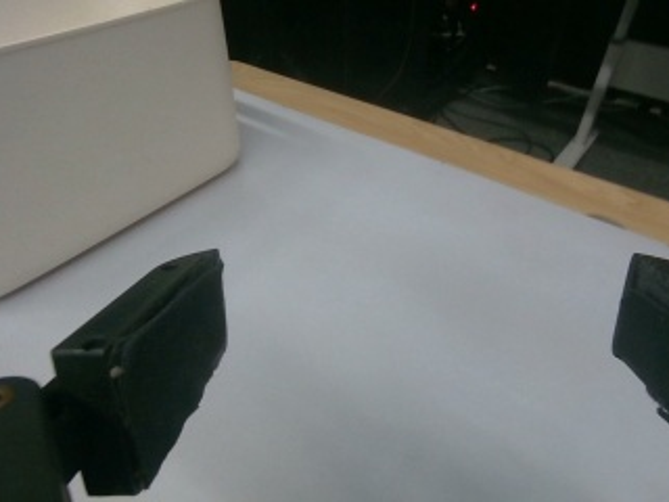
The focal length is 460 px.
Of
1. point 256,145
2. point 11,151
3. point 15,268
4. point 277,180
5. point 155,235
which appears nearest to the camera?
point 11,151

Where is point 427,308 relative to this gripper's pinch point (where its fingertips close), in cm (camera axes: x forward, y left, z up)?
(19.2, -4.5, -3.3)

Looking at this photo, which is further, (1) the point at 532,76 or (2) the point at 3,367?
(1) the point at 532,76

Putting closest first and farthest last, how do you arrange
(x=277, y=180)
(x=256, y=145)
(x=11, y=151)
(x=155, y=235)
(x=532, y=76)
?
(x=11, y=151), (x=155, y=235), (x=277, y=180), (x=256, y=145), (x=532, y=76)

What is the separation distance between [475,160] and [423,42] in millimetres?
1240

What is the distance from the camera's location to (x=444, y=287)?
31.6cm

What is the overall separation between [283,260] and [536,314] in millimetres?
182

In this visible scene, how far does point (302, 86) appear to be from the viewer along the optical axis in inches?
23.85

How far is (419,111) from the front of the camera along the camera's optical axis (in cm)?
173.3

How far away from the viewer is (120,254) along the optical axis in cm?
34.7

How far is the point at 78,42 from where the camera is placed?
26.8cm

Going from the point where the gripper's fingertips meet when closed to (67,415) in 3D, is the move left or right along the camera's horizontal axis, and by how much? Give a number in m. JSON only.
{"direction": "left", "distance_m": 0.054}

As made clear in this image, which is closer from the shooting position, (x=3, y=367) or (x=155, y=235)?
(x=3, y=367)

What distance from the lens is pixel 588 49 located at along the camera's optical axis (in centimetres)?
173.2

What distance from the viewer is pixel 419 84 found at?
1645 mm

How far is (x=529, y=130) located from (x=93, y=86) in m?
1.746

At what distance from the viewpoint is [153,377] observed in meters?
0.069

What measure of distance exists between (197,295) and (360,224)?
29.0 cm

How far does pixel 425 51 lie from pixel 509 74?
27.23 inches

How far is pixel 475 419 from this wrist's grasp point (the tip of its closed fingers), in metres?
0.172

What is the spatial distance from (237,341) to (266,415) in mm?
54

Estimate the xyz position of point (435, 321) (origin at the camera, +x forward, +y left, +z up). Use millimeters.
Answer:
(296, -67, -46)

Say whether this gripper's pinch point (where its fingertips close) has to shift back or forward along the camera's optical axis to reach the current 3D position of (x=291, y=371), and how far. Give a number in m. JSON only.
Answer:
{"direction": "forward", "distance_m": 0.161}

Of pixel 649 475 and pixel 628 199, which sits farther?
pixel 628 199

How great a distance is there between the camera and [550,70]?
1503 millimetres

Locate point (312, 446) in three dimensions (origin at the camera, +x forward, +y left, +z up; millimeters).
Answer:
(239, 11, -102)

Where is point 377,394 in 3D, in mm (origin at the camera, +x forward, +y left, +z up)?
(260, -25, -82)
